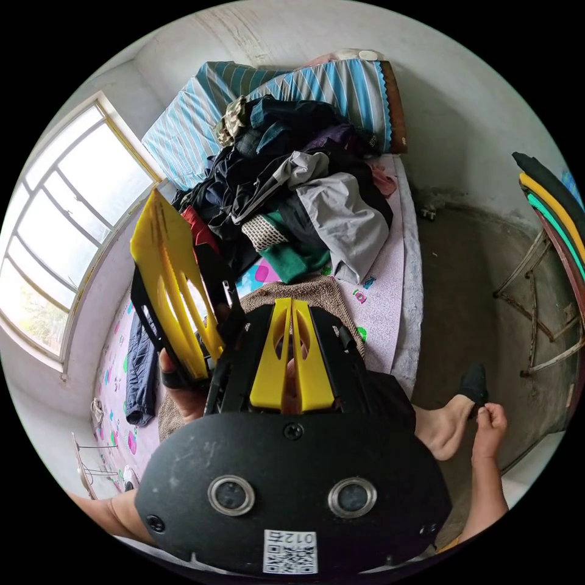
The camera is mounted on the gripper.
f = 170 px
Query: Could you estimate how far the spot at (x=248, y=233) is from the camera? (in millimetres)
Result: about 624 mm
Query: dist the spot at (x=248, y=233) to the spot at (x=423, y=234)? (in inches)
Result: about 69.9 in
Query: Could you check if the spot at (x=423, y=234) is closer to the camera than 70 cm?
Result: no
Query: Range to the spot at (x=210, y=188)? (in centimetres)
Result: about 80.8 cm
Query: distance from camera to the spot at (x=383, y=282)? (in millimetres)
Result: about 486 mm
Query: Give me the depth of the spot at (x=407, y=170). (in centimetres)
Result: about 133.0 cm
